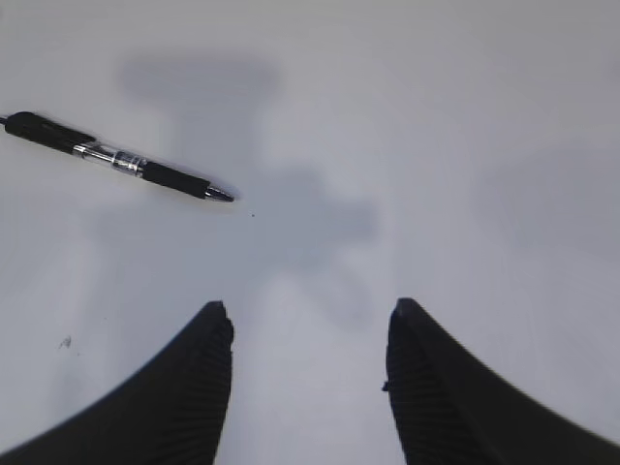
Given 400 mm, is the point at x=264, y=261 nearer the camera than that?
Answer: Yes.
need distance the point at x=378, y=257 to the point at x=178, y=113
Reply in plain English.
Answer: The distance is about 151 mm.
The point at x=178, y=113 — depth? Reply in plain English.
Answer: 295 mm from the camera.
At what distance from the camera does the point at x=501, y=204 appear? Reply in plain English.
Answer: About 299 mm.
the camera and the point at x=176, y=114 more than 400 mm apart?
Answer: No.
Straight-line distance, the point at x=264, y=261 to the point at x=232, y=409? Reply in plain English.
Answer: Around 87 mm.
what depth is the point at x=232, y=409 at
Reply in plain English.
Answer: It's roughly 277 mm from the lens.
